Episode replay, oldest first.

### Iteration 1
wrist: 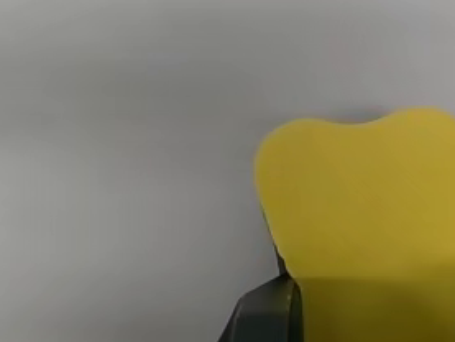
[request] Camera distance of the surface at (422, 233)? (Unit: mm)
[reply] 89
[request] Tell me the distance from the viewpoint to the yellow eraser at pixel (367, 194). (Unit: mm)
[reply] 92

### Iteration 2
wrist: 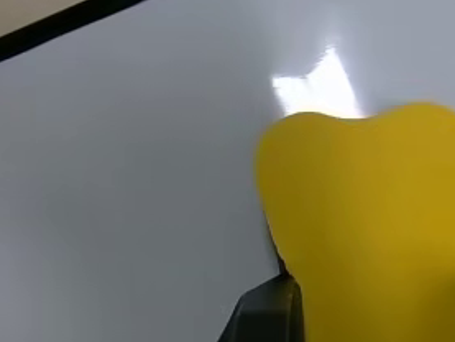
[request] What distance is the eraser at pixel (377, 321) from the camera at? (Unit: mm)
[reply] 90
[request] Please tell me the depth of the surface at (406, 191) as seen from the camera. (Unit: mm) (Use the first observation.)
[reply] 92
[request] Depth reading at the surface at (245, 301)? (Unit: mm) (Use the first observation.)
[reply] 82
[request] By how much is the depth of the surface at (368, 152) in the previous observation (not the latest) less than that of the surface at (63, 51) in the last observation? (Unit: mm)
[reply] 39
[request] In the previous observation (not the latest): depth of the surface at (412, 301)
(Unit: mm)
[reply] 87
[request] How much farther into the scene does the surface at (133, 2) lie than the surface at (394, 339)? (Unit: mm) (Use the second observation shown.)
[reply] 45
